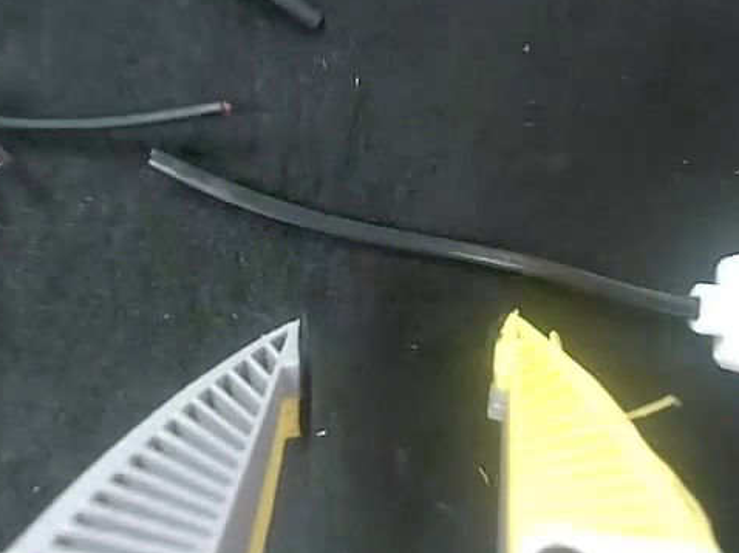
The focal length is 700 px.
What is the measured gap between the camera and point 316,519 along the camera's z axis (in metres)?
0.16

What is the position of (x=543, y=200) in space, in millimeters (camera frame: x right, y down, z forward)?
(43, -19, 174)

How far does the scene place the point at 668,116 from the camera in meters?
0.18

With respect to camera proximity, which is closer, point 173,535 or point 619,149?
point 173,535

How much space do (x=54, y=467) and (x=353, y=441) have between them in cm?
6.7

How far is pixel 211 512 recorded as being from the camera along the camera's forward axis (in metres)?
0.08

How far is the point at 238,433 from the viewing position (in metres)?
0.10

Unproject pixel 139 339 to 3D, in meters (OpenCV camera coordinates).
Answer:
(-0.054, 0.015, 0.166)

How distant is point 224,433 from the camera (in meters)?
0.10

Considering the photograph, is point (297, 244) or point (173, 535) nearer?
point (173, 535)

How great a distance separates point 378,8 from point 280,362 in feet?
0.35

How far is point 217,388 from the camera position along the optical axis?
0.10 metres

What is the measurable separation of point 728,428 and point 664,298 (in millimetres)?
35

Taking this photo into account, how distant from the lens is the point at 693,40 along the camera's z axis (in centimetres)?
18.2

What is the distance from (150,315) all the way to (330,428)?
5.0cm

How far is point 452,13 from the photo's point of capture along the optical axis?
0.18 meters

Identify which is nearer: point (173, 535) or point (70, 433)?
point (173, 535)

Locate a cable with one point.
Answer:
(367, 232)
